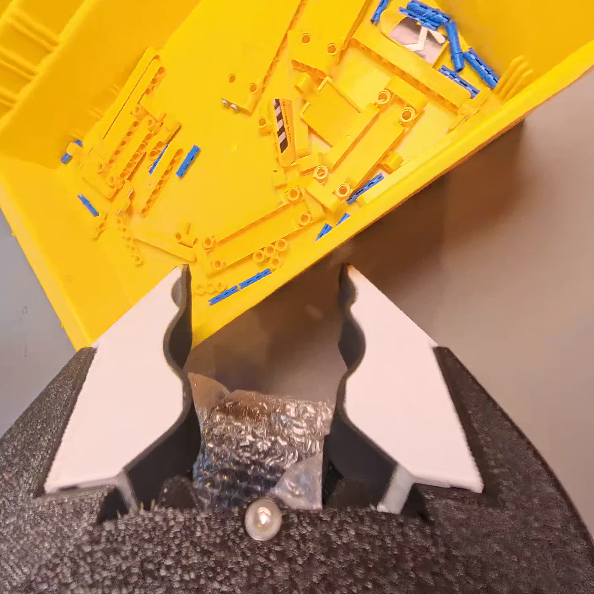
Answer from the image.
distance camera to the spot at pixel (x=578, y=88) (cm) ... 18
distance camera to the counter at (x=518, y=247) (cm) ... 19
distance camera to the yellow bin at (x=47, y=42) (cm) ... 18
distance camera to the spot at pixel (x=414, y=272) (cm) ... 20
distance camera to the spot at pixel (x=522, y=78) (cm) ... 16
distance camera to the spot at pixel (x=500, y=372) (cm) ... 19
